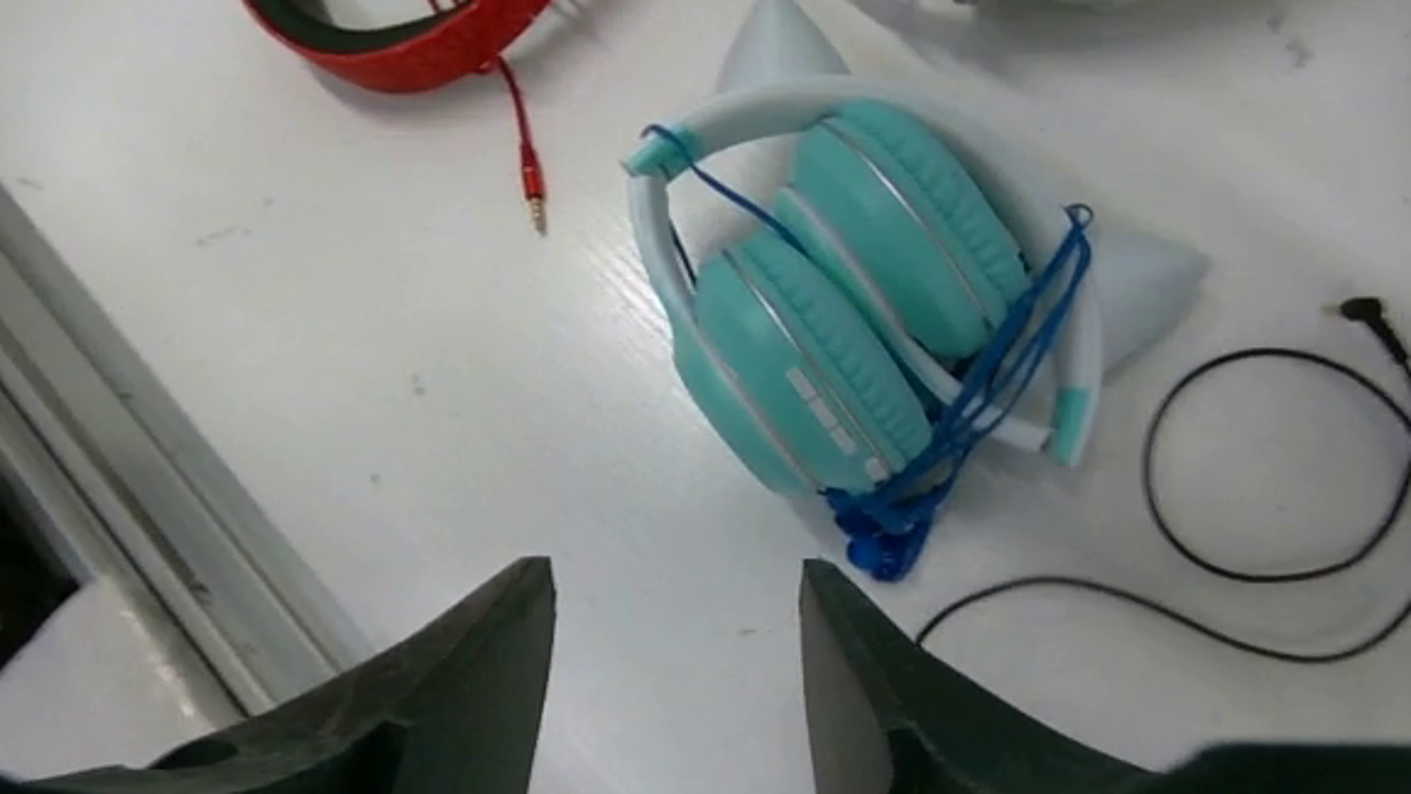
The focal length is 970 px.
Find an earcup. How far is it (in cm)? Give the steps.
Position in the image: (924, 270)
Edges: (812, 128), (993, 328)
Apparent span = √((993 - 812)² + (328 - 128)²) = 270 px
True span ≈ 8.0 cm
Distance = focal length × true span / apparent span = 970 × 8.0 / 270 = 28.7 cm
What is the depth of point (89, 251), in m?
0.439
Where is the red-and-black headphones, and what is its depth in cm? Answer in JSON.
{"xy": [420, 55], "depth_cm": 37.1}
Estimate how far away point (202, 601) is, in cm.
39.3
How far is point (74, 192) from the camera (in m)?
0.447
